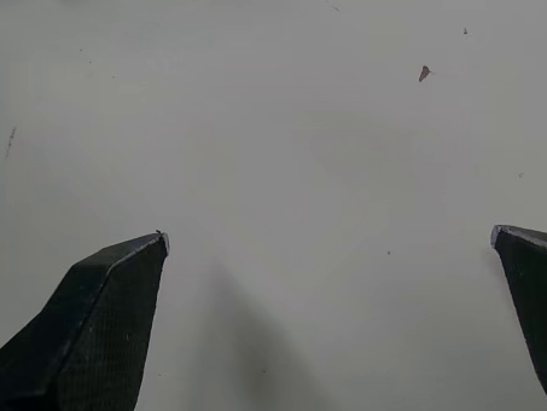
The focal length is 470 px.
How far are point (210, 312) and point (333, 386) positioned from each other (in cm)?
3.8

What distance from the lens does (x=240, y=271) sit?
131mm

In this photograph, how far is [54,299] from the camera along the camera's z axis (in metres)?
0.07

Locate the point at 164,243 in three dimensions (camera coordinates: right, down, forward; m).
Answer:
(-0.023, 0.008, 0.100)

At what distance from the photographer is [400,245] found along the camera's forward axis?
120mm

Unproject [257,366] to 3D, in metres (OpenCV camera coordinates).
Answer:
(-0.004, 0.040, 0.118)

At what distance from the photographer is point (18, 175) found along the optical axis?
0.602ft

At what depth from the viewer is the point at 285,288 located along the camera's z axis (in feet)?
0.41

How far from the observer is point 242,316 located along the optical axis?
125 mm

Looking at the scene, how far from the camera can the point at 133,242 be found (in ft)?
0.31

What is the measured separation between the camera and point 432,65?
156mm

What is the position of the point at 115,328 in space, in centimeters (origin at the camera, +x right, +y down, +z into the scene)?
(-2.5, 1.9, 7.5)

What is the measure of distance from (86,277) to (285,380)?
0.197ft

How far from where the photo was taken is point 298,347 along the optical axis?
11.8 cm
